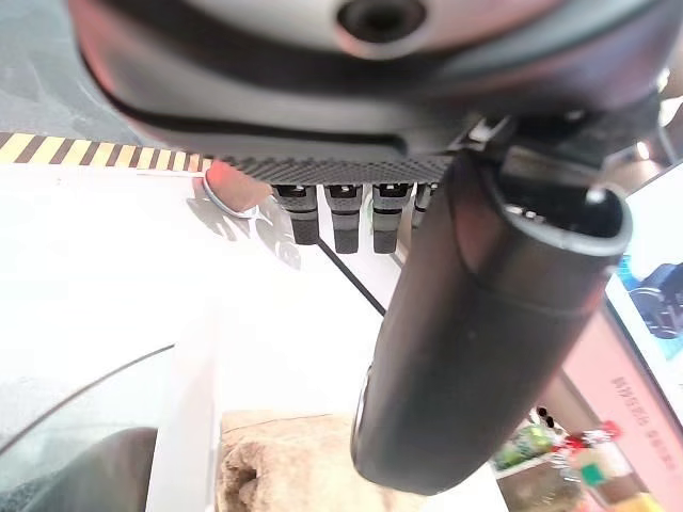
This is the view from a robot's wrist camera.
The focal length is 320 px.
Point (395,466) is at a depth of 10.1cm.
Seen from the camera, point (299,111) lies at a depth of 5.3cm.
From the camera's viewpoint, the closer of point (412,485) and point (480,440) is point (480,440).
The depth at point (581,162) is 5.1cm.
